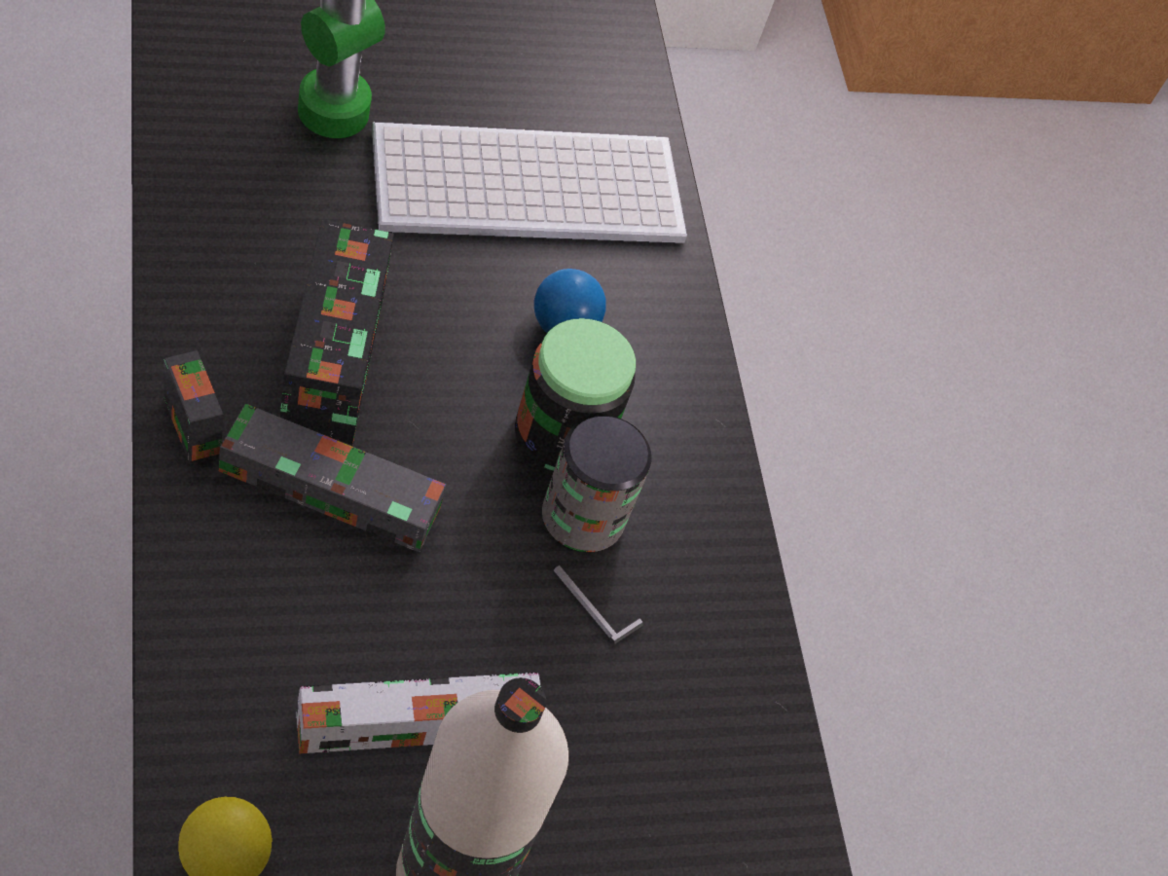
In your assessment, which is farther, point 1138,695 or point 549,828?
point 1138,695

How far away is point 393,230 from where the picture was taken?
65.53 inches

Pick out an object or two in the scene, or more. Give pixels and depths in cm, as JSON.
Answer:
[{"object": "ball", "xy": [225, 839], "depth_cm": 124.8}, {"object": "box", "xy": [331, 477], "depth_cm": 146.0}]

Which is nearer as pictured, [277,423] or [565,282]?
[277,423]

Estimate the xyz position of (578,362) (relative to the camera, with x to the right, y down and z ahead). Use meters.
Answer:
(-0.004, -0.063, 1.475)

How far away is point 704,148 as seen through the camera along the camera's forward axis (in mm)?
2919

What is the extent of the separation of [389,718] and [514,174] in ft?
1.997

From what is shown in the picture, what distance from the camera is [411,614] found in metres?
1.449

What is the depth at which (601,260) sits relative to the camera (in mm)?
1701

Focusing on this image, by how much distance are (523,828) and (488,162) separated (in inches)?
30.49

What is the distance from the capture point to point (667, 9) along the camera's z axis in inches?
116.43

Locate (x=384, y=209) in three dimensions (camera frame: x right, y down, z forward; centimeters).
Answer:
(-18.8, -21.6, 166.4)

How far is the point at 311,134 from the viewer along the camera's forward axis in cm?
171.6

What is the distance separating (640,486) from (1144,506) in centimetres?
147.4

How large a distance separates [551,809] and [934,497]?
1.365 meters

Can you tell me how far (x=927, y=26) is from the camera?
295.1cm

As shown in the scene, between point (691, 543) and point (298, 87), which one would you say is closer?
point (691, 543)

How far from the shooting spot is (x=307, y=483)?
4.775 feet
